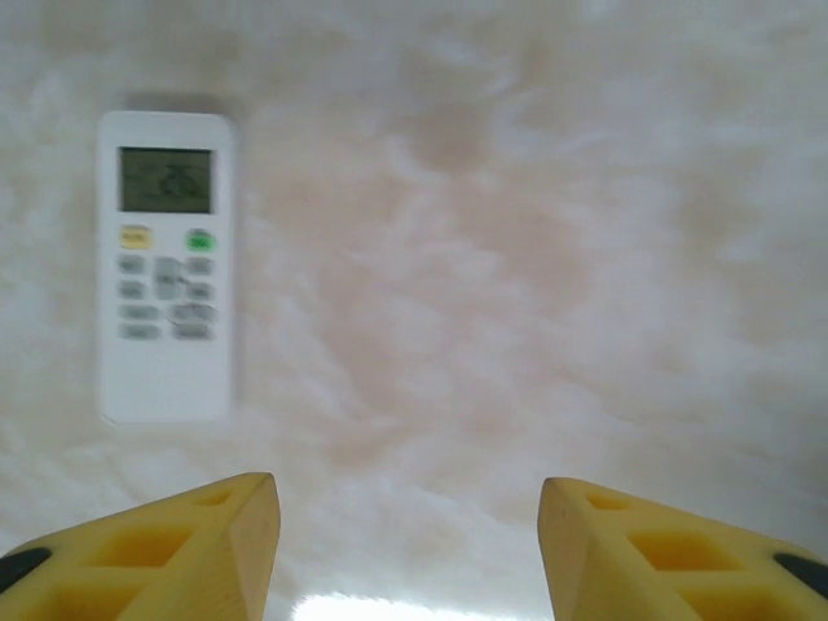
the white remote control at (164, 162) horizontal side vs hand:
left
TCP vertical move in camera frame for the white remote control:
up
camera-to-white remote control distance (centimeters):
20.8
